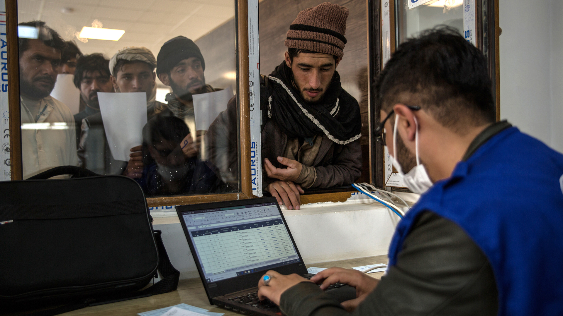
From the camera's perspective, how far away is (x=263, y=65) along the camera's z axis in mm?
3176

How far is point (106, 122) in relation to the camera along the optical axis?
144 cm

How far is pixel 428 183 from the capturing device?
76cm

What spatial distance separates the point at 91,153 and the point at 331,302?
1.11 m

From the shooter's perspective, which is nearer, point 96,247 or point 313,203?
point 96,247

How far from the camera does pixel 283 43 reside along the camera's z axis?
288 centimetres

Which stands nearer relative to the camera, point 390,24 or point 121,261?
point 121,261

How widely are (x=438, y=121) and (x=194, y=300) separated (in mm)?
720

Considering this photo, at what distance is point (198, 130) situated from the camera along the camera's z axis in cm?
152

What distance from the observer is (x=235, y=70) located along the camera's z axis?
59.0 inches

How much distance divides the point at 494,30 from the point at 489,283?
1.29 m

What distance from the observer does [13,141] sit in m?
1.18

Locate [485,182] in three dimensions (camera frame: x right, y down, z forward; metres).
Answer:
(0.28, 0.03, 0.52)

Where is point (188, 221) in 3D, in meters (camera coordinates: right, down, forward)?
(-0.25, 0.17, 1.00)

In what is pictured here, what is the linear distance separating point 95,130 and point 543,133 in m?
2.17

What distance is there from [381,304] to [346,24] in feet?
6.10

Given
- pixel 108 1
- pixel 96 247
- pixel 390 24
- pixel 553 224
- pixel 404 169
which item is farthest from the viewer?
pixel 390 24

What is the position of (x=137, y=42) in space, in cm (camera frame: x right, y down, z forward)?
(-57, -46, 152)

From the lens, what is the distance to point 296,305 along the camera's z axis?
27.5 inches

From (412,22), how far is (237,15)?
84 cm

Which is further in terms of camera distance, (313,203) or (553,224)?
(313,203)

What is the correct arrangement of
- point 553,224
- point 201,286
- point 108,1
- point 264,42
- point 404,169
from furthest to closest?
point 264,42 > point 108,1 > point 201,286 > point 404,169 > point 553,224

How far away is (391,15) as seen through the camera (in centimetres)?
175
